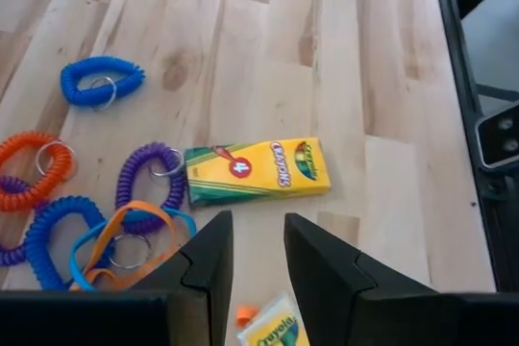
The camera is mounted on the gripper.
Which direction, left or right from the camera's perspective, does the orange coil at <8, 202> travel if someone pushes it directly toward the blue coil at <88, 97>?
right
If the photo were cut along a vertical line running between the orange coil at <8, 202> and the blue coil at <88, 97>, which piece would hold the blue coil at <88, 97>, the right or left one?
right
Turn the image a quarter turn counterclockwise. Which of the blue coil at <88, 97> or the orange coil at <8, 202> would then be further right?
the orange coil
If the gripper sweeps from the far right of the camera view to the far left, does it pass the purple coil at <142, 226> before or after passing its current position?
after
